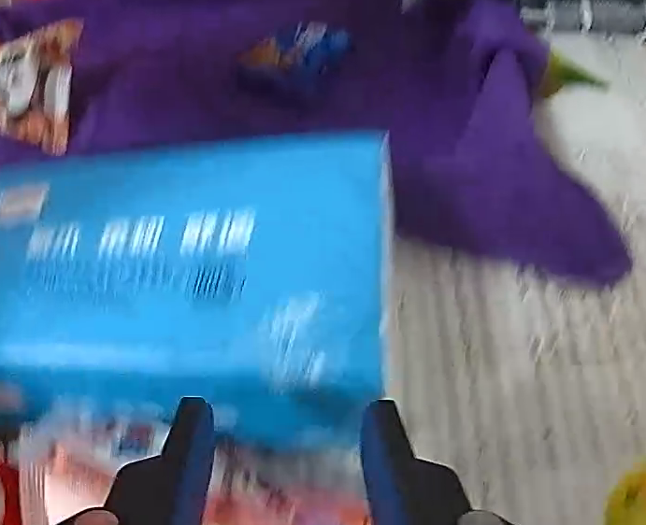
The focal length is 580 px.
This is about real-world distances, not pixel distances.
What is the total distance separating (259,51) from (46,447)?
223 millimetres

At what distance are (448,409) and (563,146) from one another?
137 mm

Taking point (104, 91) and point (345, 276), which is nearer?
point (345, 276)

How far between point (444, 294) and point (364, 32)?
0.561 feet

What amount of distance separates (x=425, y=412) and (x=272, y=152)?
0.325 ft

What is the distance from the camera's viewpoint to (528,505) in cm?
16.3

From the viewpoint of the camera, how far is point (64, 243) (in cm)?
17.1

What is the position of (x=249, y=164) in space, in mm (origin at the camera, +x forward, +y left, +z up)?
(180, 23, 31)

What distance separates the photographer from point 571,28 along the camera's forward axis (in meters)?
0.289

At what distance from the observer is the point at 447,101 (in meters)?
0.262

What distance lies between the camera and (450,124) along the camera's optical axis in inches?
9.86

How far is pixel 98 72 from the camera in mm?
329

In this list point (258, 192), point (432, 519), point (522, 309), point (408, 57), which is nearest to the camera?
point (432, 519)

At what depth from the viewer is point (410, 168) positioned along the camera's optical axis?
204 millimetres

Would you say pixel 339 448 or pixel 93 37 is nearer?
pixel 339 448

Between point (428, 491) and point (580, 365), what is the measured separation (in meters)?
0.125

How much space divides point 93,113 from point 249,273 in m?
0.206

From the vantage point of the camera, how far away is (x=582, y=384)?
0.602ft

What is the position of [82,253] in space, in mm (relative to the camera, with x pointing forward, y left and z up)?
(168, 74, 3)

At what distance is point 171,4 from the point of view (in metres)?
0.350

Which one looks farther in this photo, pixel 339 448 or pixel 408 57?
pixel 408 57

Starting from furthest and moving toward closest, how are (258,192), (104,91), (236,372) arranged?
(104,91), (258,192), (236,372)

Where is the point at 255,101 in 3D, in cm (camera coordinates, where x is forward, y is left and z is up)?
(28.3, 3.3, 8.2)
